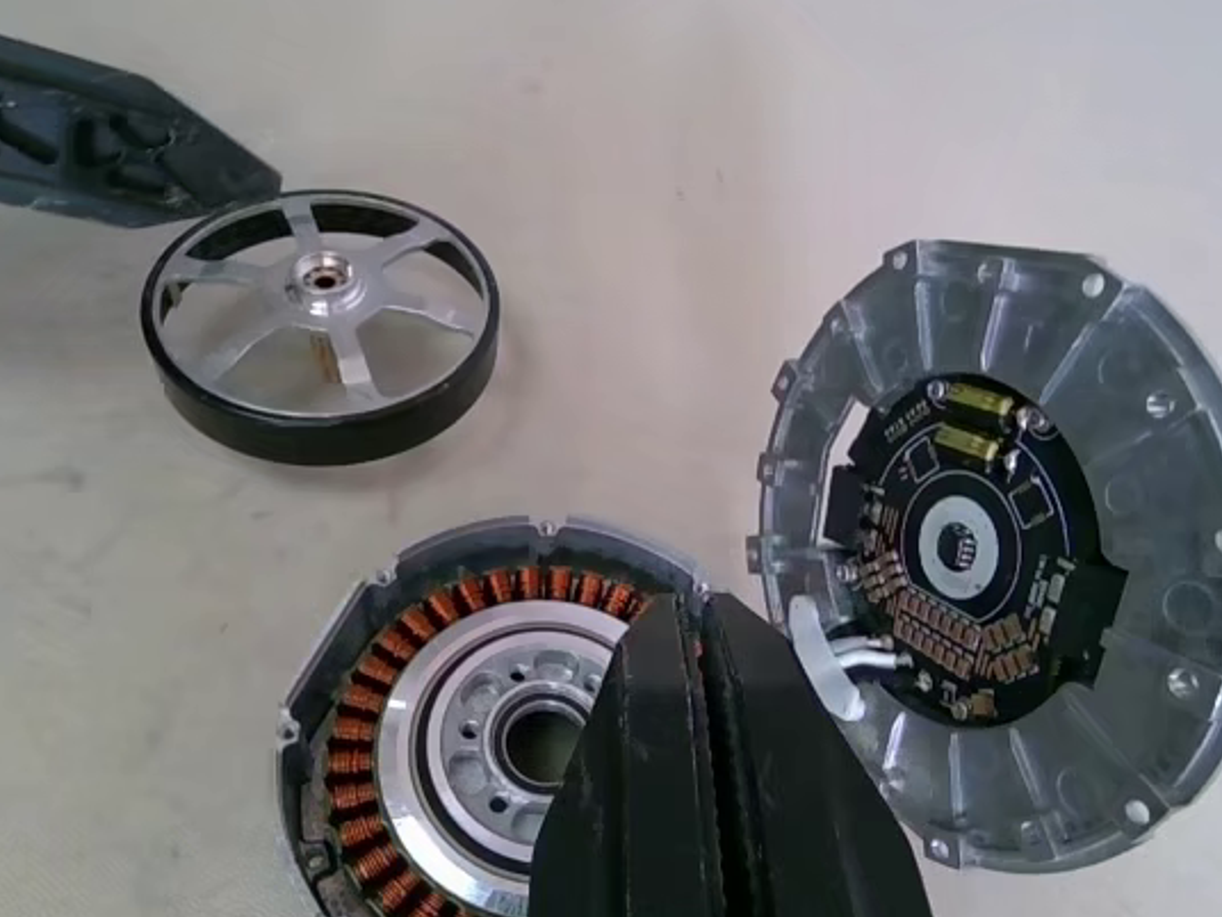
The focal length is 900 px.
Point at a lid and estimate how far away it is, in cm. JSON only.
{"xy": [1008, 480], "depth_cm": 12.4}
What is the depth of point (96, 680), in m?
0.17
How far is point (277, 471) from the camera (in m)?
0.21
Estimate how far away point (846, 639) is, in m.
0.15
